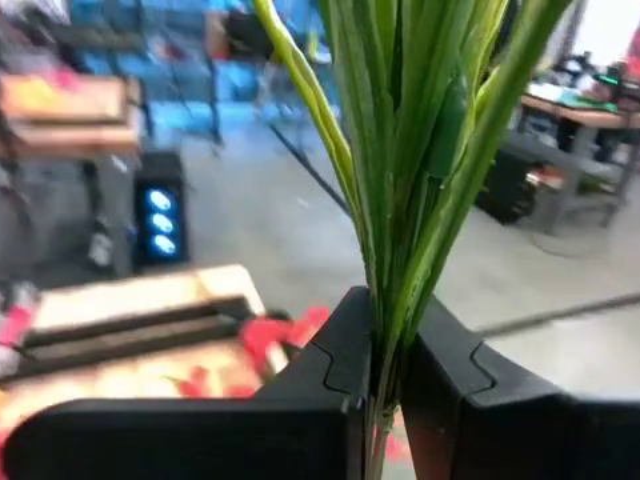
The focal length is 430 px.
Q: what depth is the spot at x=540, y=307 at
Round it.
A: approx. 213cm
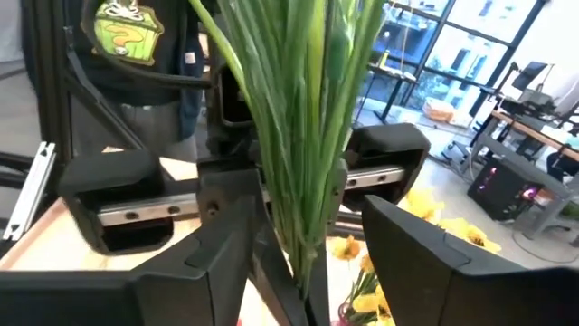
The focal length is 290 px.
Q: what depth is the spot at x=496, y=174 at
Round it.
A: approx. 283cm
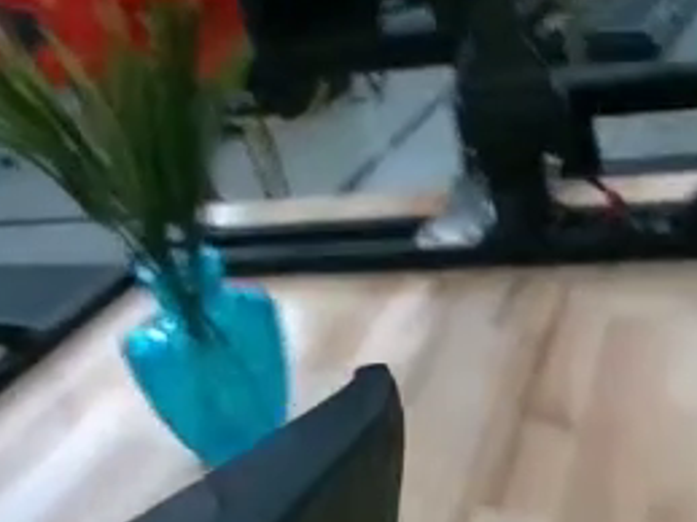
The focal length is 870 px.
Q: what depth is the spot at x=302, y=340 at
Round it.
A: approx. 68cm
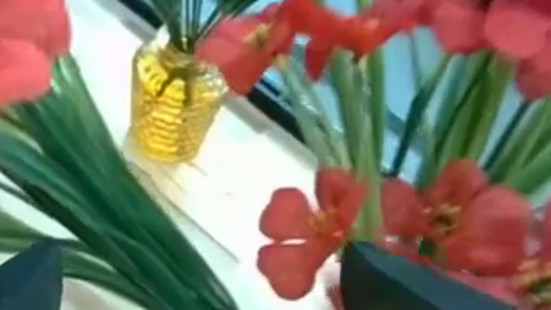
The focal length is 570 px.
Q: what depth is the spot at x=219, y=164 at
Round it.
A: approx. 46cm
